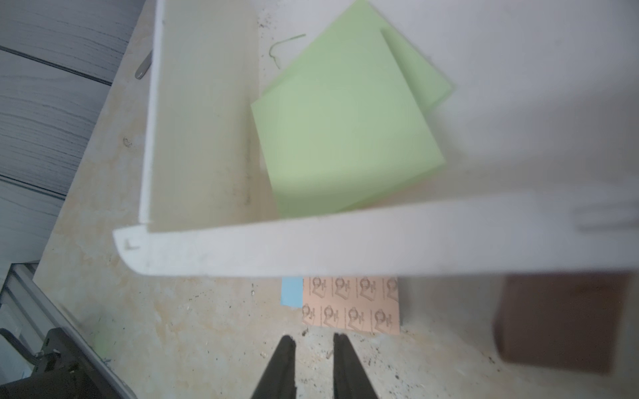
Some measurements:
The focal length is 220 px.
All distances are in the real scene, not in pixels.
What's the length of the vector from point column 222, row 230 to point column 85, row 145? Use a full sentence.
The real-world distance between point column 222, row 230 and point column 85, row 145 is approximately 56.6 centimeters.
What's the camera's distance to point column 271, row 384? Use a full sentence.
Point column 271, row 384 sits 6.6 centimeters from the camera.
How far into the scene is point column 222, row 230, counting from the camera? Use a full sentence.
The range from the camera to point column 222, row 230 is 6.8 centimeters.
